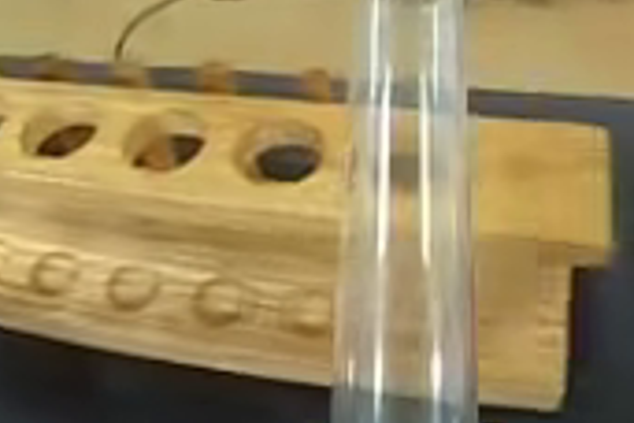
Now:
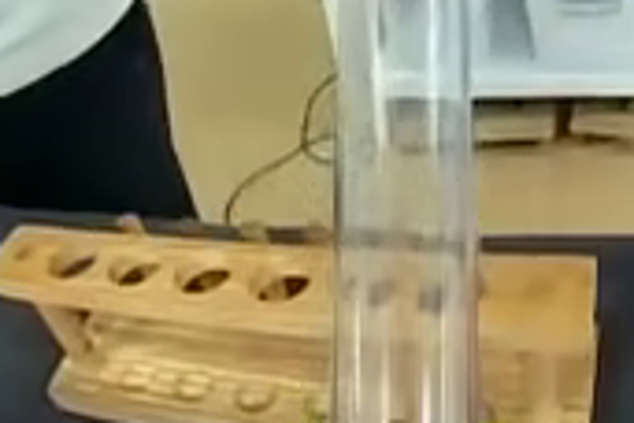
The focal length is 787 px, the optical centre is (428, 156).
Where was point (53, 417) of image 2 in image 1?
out of view
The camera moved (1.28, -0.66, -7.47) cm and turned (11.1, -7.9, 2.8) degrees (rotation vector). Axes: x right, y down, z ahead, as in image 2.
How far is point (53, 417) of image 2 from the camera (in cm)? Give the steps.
In image 1: out of view, so can't triangulate
Depth ≈ 32.4 cm
